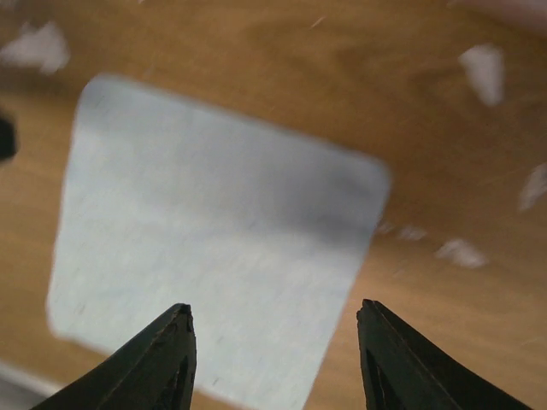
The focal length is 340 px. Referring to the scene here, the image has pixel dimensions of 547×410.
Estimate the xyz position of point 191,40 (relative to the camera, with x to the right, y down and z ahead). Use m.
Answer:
(-0.034, -0.068, 0.136)

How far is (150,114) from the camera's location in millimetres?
145

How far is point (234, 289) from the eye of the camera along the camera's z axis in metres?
0.15

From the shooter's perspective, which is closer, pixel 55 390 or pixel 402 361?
pixel 402 361

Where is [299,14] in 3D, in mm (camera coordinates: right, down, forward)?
(9, -74, 128)

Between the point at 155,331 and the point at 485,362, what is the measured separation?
0.14 meters

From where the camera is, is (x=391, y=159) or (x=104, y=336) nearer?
(x=391, y=159)

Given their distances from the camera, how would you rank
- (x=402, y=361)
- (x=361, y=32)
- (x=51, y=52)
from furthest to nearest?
(x=51, y=52) → (x=361, y=32) → (x=402, y=361)

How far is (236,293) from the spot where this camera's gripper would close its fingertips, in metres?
0.06

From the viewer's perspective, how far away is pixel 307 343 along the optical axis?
0.510ft

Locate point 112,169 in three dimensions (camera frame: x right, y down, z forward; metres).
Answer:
(-0.075, -0.017, 0.153)

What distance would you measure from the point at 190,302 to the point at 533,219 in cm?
15.1

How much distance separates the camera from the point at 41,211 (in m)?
0.16

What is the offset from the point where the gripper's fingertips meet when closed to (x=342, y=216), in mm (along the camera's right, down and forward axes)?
(28, -29, 45)

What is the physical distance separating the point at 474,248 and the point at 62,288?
0.20m

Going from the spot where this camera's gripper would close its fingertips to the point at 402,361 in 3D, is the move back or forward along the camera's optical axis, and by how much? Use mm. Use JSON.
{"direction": "back", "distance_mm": 31}

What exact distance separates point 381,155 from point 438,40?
46mm

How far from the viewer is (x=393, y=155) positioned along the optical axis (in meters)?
0.13

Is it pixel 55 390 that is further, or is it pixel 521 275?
pixel 55 390

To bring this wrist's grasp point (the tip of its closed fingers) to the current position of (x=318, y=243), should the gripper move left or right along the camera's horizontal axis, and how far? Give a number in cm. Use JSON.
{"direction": "right", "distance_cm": 1.8}

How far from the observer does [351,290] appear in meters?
0.15

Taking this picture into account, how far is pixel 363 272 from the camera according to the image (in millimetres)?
144

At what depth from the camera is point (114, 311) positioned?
6.64 inches

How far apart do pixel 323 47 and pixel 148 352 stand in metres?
0.12

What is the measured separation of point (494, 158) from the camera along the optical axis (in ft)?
0.42

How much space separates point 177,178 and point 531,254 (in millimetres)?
150

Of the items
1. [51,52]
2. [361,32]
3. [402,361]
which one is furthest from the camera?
[51,52]
